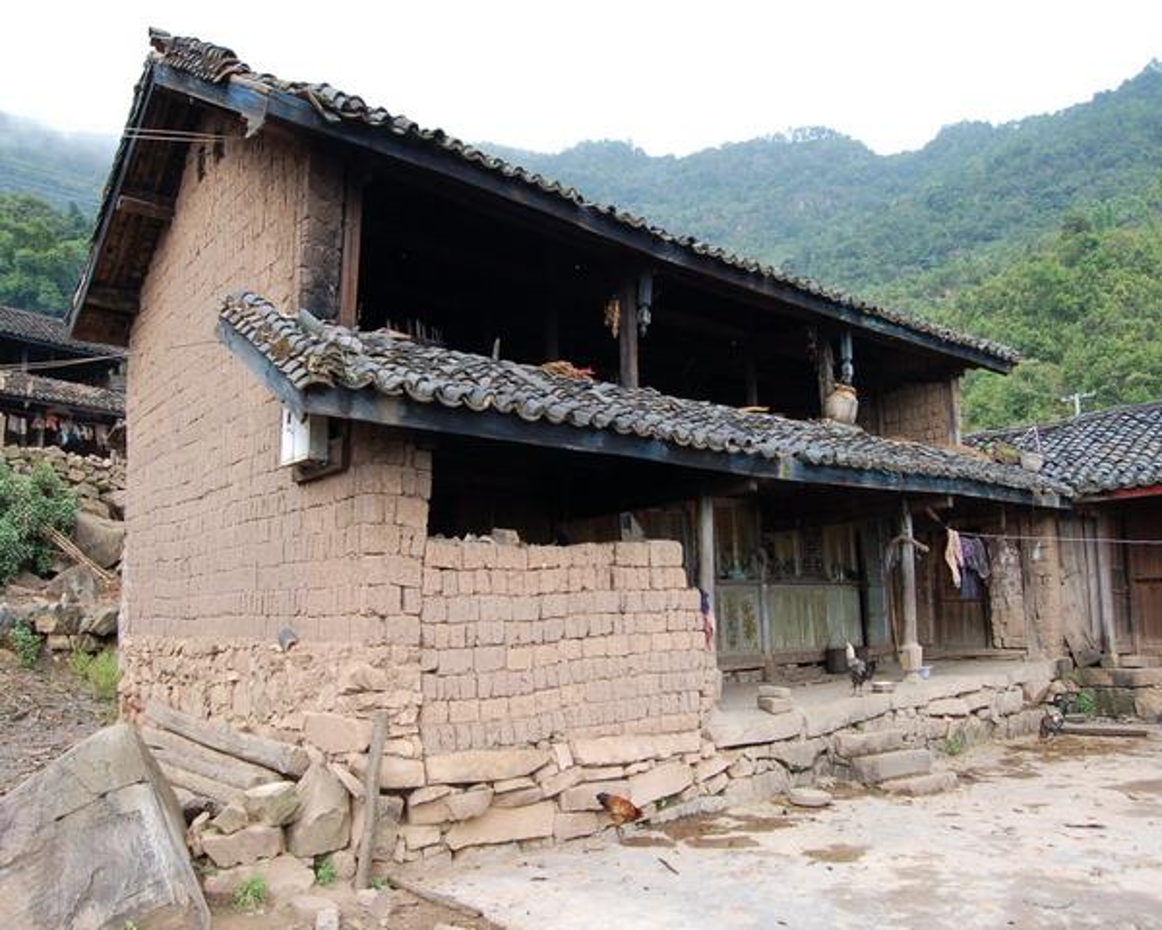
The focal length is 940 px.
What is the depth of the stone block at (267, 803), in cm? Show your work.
Endpoints: (241, 803), (299, 803)
Physical size ≈ 35.7 cm
Size in the image = 299 − 241 = 58 px
Depth = focal length × physical size / size in the image = 940 × 35.7 / 58 = 578.6 cm
